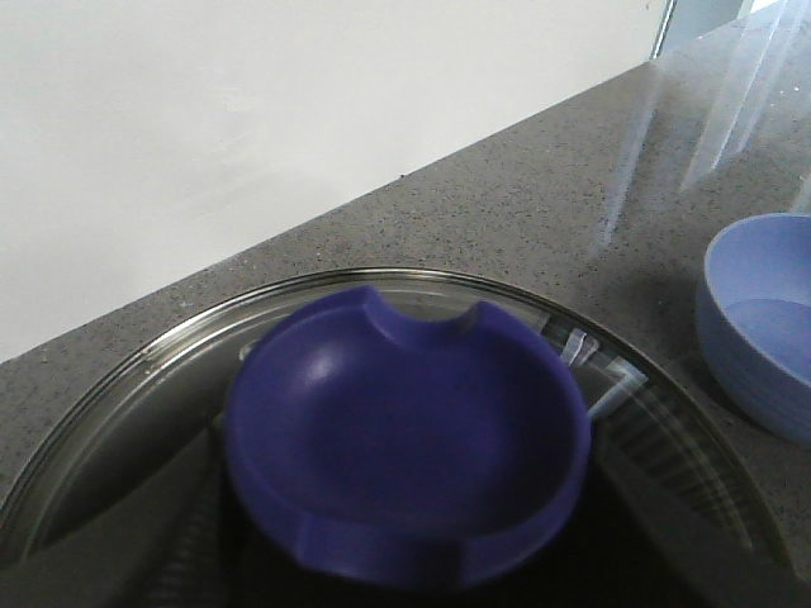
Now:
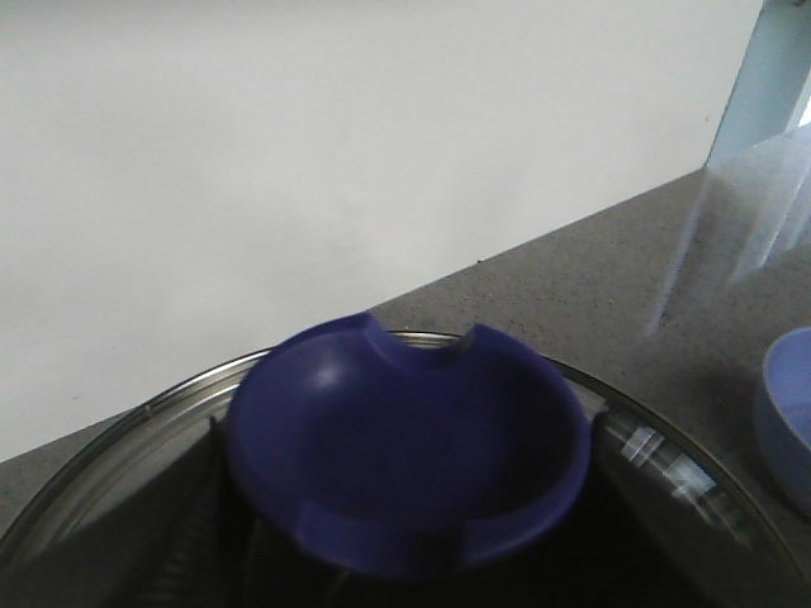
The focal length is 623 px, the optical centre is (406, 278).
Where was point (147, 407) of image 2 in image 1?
moved
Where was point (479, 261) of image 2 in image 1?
[402, 176]
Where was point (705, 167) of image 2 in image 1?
[648, 62]
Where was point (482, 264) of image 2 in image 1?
[405, 178]
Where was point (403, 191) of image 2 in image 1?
[298, 95]
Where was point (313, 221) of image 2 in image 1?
[187, 133]
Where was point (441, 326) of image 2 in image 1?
[358, 249]
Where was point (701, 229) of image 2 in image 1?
[643, 127]
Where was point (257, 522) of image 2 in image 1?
on the gripper
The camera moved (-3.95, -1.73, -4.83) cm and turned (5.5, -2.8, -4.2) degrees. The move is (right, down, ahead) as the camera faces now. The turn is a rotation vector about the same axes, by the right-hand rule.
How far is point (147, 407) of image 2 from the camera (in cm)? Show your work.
In image 1: it moved, so can't triangulate
Depth ≈ 17.9 cm
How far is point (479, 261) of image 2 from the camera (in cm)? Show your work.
In image 1: (402, 176)
Lens distortion: small
With the camera's turn undone = (402, 176) rotated by (-5.5, 2.8, 4.2) degrees = (438, 238)
Disparity in x = 438 - 479 = -41 px
Pixels from centre = 438 - 406 = 32 px
Depth = (focal length · move right - pixels from centre · move ahead) / disparity = (623 · (-3.95) - 32 · (-4.83)) / (-41) = (-2460.85 - (-154.56)) / (-41) = -2306.29 / (-41) = 56.3 cm
